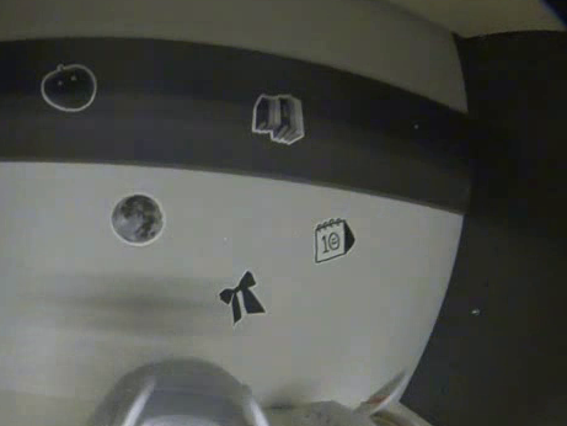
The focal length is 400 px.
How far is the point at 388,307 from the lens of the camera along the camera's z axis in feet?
1.20

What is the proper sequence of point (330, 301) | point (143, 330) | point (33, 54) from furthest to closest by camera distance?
point (330, 301) → point (143, 330) → point (33, 54)

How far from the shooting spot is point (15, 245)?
0.792ft

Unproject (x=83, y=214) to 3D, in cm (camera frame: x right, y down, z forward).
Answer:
(-14.3, -0.1, 25.7)

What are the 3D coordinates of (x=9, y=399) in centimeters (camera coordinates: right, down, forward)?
(-22.3, 18.2, 23.8)

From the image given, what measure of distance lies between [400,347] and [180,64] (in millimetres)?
352

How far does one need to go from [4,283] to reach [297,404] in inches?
12.01

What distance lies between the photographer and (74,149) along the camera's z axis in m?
0.25

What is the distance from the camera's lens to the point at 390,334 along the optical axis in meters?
0.38

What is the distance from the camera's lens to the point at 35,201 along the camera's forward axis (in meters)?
0.24

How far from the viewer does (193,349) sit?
12.02 inches

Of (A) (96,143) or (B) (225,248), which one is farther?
(B) (225,248)

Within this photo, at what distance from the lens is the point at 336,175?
322 mm

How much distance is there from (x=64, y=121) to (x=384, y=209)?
0.876 ft

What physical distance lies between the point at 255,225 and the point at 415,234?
6.32 inches

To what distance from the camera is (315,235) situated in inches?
12.74

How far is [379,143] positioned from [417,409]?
29.2 centimetres

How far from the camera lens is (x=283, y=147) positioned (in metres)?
0.30

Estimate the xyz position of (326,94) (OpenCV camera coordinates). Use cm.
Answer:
(4.4, -10.7, 30.9)

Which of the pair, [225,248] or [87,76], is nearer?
[87,76]

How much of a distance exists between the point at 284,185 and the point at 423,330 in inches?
9.12

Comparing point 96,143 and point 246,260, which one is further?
point 246,260

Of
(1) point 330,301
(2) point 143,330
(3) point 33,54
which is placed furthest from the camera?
(1) point 330,301
